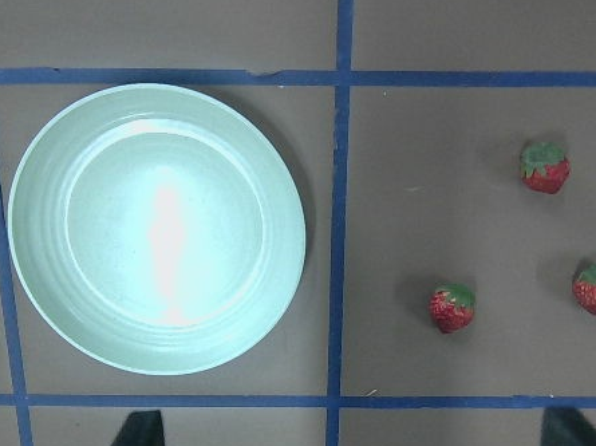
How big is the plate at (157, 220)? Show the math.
True span: about 19.6 cm
Edges: (8, 229), (304, 229)
Span in the image = 304 - 8 = 296 px
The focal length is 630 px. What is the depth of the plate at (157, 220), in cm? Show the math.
Distance = focal length * true span / span in the image = 630 * 19.6 / 296 = 41.7 cm
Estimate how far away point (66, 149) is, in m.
0.412
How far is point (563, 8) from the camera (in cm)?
39.8
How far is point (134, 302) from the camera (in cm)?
45.0
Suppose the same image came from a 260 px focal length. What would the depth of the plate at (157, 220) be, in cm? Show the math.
Distance = focal length * true span / span in the image = 260 * 19.6 / 296 = 17.2 cm
